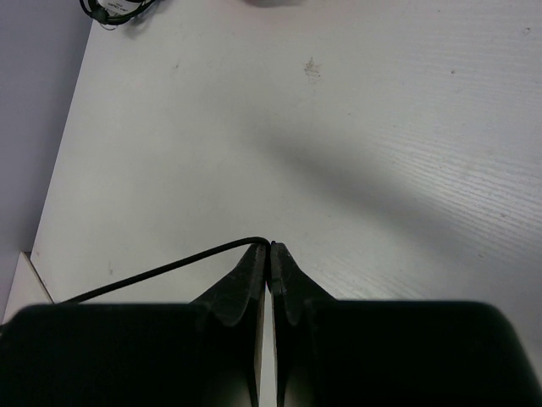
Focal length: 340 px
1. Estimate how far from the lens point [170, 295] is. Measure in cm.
about 35.6 centimeters
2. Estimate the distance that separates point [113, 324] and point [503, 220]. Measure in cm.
about 20.9 centimeters
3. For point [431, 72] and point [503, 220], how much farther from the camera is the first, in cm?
about 3.2 centimeters
